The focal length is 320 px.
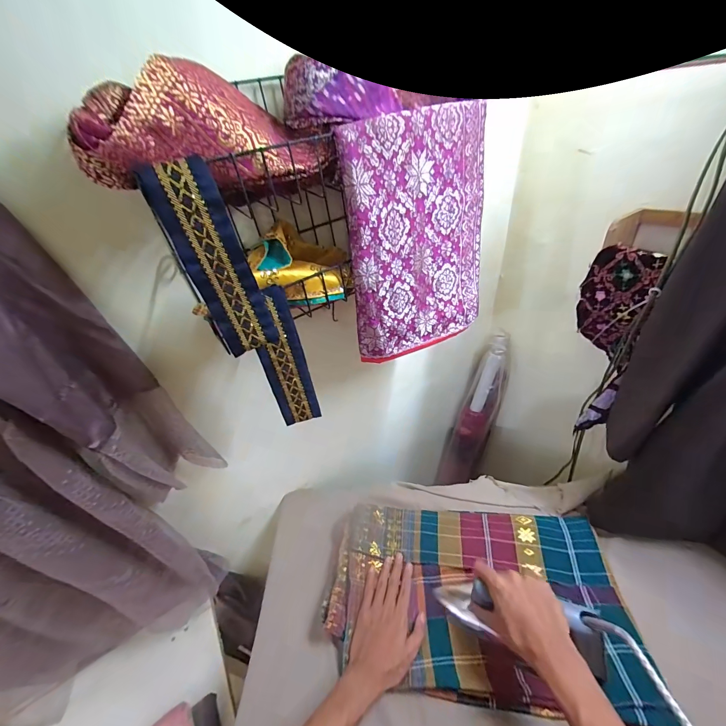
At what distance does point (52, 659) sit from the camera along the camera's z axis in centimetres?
52.4

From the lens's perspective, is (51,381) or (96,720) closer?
(51,381)

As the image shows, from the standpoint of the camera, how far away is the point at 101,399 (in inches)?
15.04

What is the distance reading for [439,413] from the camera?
0.99m

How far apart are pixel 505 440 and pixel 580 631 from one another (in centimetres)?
60.3

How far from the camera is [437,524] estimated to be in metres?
0.59

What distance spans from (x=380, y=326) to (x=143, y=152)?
0.30 meters

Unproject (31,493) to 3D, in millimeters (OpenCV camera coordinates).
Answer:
(-392, 155, 378)

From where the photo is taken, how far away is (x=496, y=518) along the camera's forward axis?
1.936ft

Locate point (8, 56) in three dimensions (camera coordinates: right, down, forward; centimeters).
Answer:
(-25.3, -21.9, 22.9)

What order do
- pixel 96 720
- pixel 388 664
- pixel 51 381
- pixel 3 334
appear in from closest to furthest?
1. pixel 3 334
2. pixel 51 381
3. pixel 388 664
4. pixel 96 720

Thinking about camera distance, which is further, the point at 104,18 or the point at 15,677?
the point at 15,677

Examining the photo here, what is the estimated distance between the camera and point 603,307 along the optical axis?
52.3 centimetres

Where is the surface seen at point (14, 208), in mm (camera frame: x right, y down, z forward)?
(-295, -131, 271)

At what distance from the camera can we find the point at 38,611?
1.500 feet

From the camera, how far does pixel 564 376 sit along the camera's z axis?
767 mm

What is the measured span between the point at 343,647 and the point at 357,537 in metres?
0.15

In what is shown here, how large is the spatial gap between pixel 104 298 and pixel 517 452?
100.7 cm

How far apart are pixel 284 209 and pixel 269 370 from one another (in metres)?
0.22

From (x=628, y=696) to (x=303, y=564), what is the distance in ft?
1.59

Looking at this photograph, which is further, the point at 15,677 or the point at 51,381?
the point at 15,677

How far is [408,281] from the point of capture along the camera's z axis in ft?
1.42

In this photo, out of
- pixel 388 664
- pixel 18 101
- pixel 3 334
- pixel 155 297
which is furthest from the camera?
pixel 388 664
